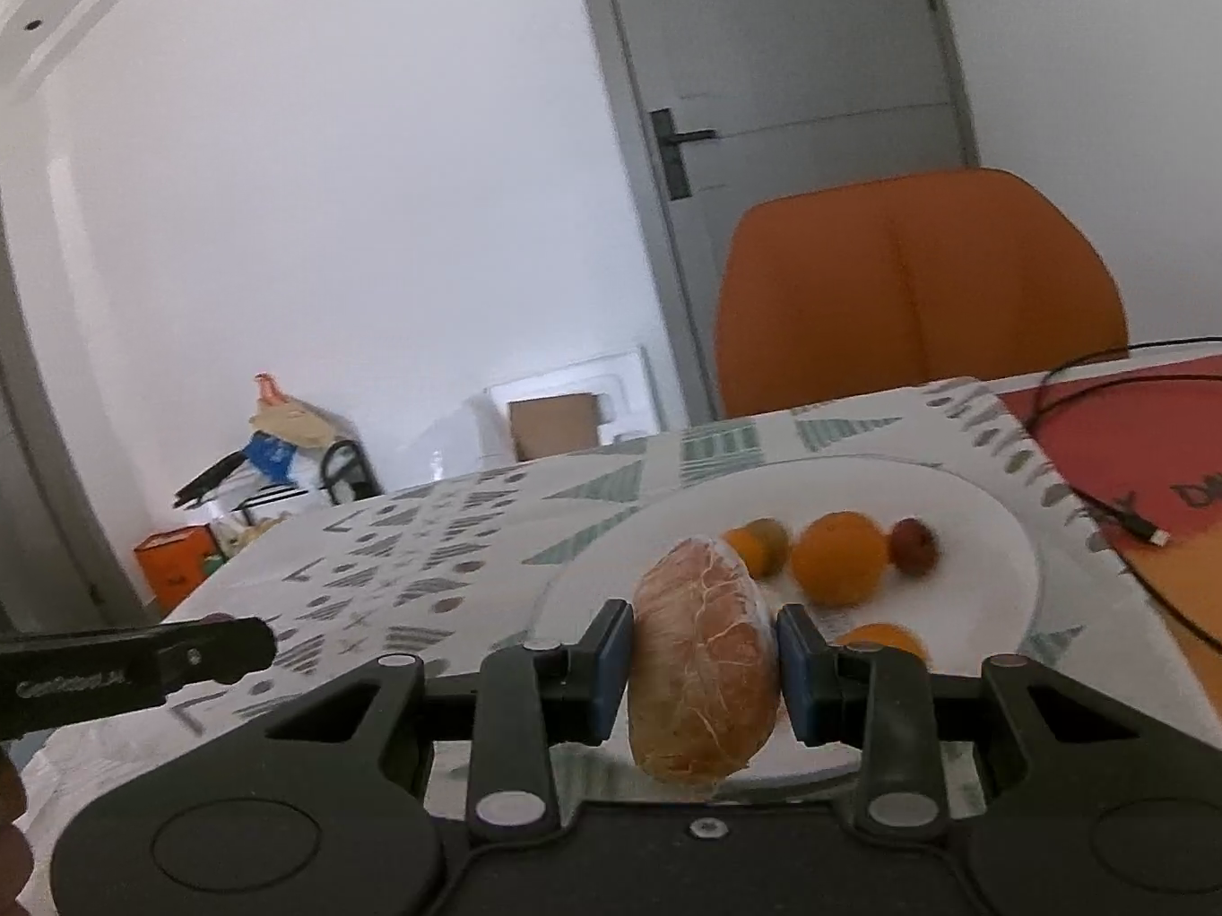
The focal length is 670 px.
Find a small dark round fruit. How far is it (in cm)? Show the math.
Location: (911, 541)
Opposite edges: (900, 522), (925, 574)
Apparent size = √((925 − 900)² + (574 − 522)²) = 58 px
Physical size ≈ 2.6 cm
Distance from the camera = focal length × physical size / apparent size = 670 × 2.6 / 58 = 30.0 cm
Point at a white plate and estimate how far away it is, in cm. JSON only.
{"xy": [970, 609], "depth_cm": 24.9}
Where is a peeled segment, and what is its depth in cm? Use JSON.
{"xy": [706, 658], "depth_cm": 12.3}
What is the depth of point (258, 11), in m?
1.353
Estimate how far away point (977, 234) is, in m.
0.727
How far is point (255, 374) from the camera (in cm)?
181.8
